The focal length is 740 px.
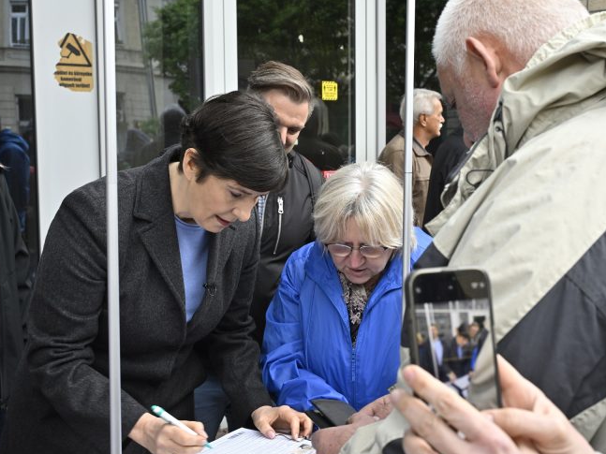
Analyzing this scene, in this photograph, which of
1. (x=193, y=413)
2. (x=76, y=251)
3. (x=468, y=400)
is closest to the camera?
(x=468, y=400)

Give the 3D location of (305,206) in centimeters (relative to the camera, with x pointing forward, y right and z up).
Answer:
(275, 1, 8)

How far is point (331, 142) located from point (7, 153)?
2.11m

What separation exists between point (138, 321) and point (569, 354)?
1222 millimetres

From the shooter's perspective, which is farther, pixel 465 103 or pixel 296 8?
pixel 296 8

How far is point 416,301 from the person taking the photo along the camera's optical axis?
871 millimetres

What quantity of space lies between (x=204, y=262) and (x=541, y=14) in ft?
3.69

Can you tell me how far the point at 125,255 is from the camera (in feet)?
6.02

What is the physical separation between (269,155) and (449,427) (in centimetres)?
116

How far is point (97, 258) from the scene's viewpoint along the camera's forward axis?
176cm

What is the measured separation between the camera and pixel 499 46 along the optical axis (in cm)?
126

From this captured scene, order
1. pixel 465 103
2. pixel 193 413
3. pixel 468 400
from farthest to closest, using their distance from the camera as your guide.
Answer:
1. pixel 193 413
2. pixel 465 103
3. pixel 468 400

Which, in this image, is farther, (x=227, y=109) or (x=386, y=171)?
(x=386, y=171)

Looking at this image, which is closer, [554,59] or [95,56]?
[554,59]

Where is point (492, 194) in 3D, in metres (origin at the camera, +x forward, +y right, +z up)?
(1.03, 0.26, 0.05)

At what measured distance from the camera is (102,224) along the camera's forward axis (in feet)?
5.81

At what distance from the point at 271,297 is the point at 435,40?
1.43 metres

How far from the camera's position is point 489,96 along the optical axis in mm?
1308

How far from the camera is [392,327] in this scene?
2.08 meters

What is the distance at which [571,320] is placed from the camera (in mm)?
889

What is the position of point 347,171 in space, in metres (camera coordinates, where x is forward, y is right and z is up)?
(2.38, 0.14, 0.18)

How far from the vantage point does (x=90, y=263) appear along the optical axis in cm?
175

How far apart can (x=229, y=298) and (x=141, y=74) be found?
79.4 inches
